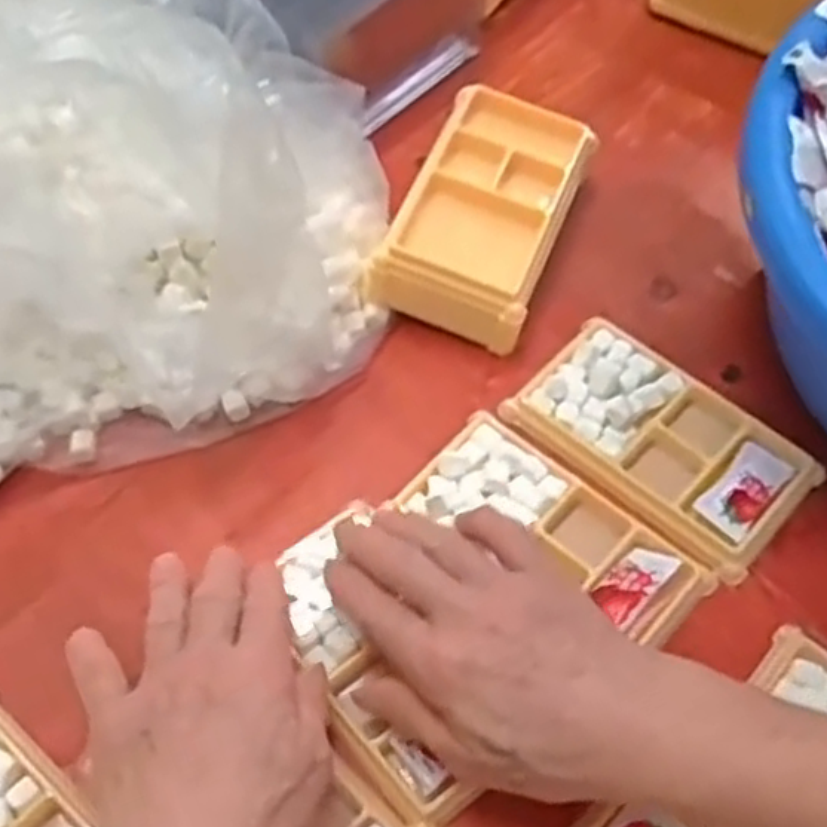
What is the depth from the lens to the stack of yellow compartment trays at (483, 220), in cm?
53.5
